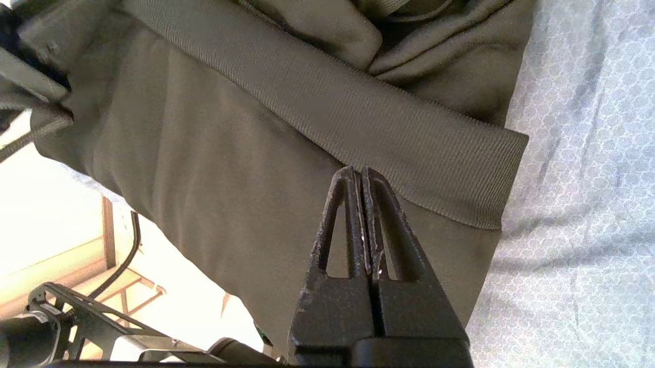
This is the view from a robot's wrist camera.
distance the point at 200,19 and the point at 572,268
(Unit: cm) Roughly is fine. Tell me briefly. -> Around 31 centimetres, point to point.
Which has more distance from the camera: the point at 446,134 or the point at 228,74? Tell me briefly. -> That would be the point at 228,74.
the depth at the point at 498,169? (Unit: cm) Roughly is fine. Tell me briefly. -> Close to 18 centimetres.
I need to know if the point at 614,53 is closer than 9.6 centimetres to the camera. -> No.
If I drew a straight line from the point at 498,169 to the point at 446,134, how long would it be? (Unit: cm) Roughly is fine. Tell me briefly. -> Looks like 3 centimetres.
how far apart the point at 614,53 and the point at 505,261
(Unit: cm) Roughly is fine. Tell me briefly. -> roughly 14 centimetres
